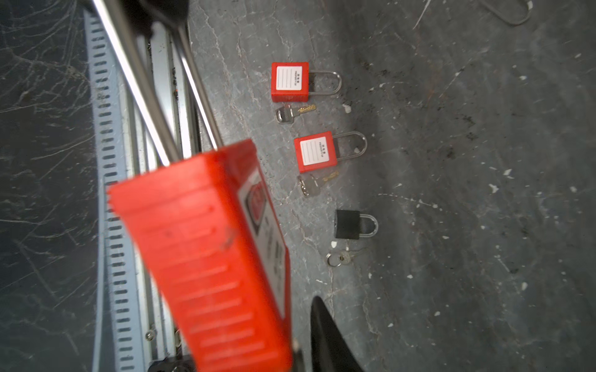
Judging by eye, the key at (286,115) is 267 millimeters from the camera.
The image puts the spot at (337,29) at a depth of 271 millimeters.
From the viewpoint of this photo, the spot at (382,310) is 252 millimeters away.
The distance from the camera to the spot at (534,296) is 246 millimeters.
The 3D distance between the key at (286,115) and the spot at (94,336) comes to 357 millimeters.
Straight-line distance, the spot at (534,296) to the spot at (382,310): 176 millimeters.
Judging by eye, the spot at (329,117) is 266 millimeters from the camera.
Looking through the camera, the spot at (69,82) is about 281 millimeters away.
